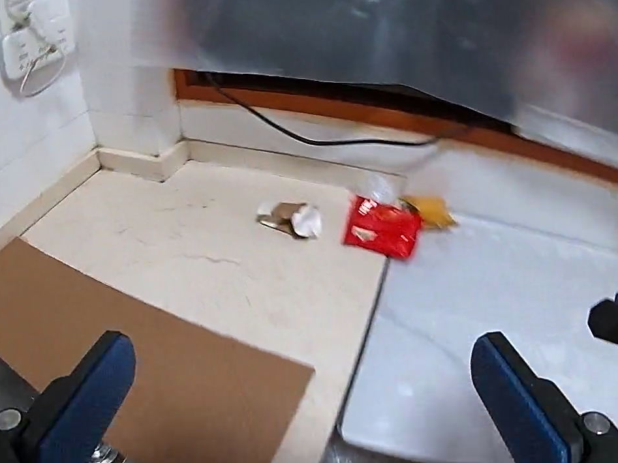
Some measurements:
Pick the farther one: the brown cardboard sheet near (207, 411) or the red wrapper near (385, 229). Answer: Probably the red wrapper.
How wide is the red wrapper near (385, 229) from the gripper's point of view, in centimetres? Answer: About 9.6 cm across.
